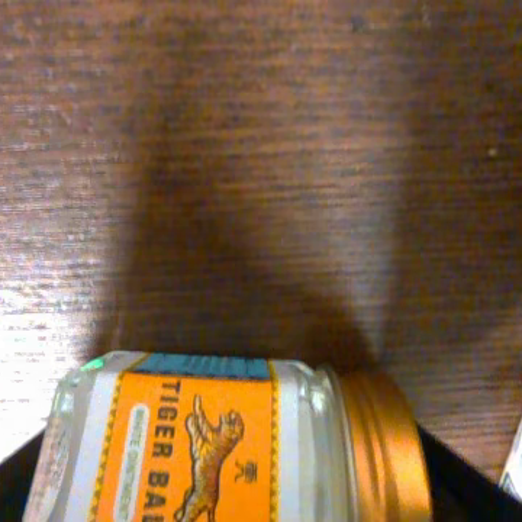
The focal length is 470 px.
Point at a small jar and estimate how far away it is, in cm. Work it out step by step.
Location: (195, 437)
Endpoints: (45, 436), (418, 436)
Size in pixels = 418 - 45 = 373 px
Physical size ≈ 5.3 cm
Depth = focal length * physical size / size in pixels = 470 * 5.3 / 373 = 6.7 cm
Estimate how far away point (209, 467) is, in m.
0.063
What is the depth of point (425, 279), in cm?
8.4
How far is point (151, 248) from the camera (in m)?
0.082
